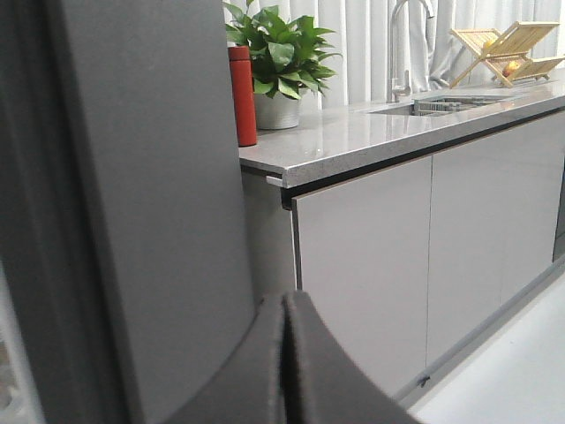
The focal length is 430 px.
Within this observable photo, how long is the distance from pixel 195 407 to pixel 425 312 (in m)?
1.430

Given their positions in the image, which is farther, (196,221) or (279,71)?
(279,71)

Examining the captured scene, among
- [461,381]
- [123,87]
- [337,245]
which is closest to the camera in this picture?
[123,87]

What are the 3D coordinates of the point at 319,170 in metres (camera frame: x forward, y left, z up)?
(0.910, -0.083, 0.066)

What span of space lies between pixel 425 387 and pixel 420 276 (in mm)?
474

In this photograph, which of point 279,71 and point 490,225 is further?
point 490,225

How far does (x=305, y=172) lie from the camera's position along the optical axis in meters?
0.889

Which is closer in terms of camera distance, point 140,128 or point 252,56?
point 140,128

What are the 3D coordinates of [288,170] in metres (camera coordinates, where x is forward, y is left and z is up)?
(0.862, -0.017, 0.063)

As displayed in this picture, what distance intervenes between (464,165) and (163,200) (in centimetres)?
104.7

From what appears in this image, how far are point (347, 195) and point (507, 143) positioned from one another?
2.884 feet

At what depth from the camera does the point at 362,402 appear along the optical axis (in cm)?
6.7

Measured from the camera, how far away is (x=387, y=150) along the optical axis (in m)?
1.034

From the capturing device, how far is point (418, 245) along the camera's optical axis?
126.7cm

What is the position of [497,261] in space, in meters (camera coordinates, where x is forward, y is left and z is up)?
(1.713, -0.851, -0.232)

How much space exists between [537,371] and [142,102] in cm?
165.9

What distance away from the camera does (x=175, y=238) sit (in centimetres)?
65.1

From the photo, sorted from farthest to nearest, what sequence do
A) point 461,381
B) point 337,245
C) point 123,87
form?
point 461,381
point 337,245
point 123,87

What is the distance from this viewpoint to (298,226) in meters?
0.904

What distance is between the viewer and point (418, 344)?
4.541 ft

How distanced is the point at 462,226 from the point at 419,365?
0.469m

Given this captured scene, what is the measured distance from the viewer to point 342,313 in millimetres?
1063

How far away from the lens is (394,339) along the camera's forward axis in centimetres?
125.8
